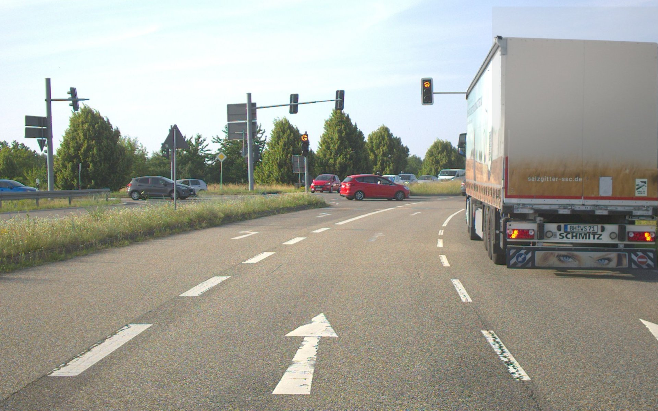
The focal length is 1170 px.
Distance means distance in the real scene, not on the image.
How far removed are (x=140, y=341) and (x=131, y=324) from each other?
123cm

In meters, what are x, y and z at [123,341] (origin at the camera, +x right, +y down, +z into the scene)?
(-1.89, 1.30, 10.94)

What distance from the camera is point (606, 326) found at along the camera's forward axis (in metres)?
12.6

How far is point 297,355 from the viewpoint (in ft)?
33.6

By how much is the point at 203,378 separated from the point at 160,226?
20764 mm

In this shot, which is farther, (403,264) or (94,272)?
(403,264)

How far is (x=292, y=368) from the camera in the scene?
375 inches

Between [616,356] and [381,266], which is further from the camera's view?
[381,266]

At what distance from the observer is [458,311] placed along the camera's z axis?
13.8m

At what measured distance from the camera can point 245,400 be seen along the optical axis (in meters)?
8.18

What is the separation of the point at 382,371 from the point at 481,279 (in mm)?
8949

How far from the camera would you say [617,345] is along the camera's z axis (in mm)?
11257

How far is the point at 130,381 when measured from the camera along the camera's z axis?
8.82m

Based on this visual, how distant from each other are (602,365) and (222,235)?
21187 mm

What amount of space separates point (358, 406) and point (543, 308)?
6687mm

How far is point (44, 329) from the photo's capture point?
11730 millimetres

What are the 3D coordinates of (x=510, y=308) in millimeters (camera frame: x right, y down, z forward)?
(2211, 1277, 14151)

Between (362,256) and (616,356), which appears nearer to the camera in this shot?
(616,356)

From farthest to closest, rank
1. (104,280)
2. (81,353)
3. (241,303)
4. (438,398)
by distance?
(104,280) → (241,303) → (81,353) → (438,398)

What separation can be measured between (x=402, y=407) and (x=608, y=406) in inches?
57.3

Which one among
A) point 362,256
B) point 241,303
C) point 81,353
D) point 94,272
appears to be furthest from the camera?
point 362,256

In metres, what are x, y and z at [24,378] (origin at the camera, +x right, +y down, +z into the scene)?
(-2.31, 1.35, 8.98)

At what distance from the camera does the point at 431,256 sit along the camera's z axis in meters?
23.6
